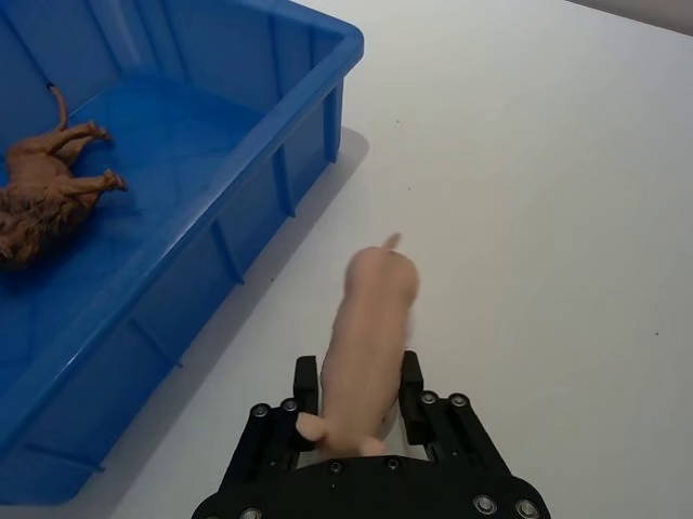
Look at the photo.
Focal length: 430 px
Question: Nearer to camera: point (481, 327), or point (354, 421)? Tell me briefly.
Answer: point (354, 421)

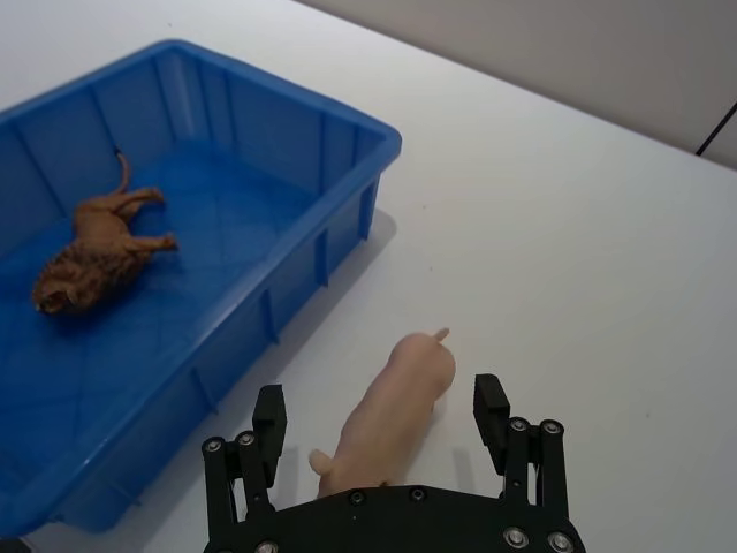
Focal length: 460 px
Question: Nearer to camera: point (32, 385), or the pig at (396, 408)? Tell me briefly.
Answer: the pig at (396, 408)

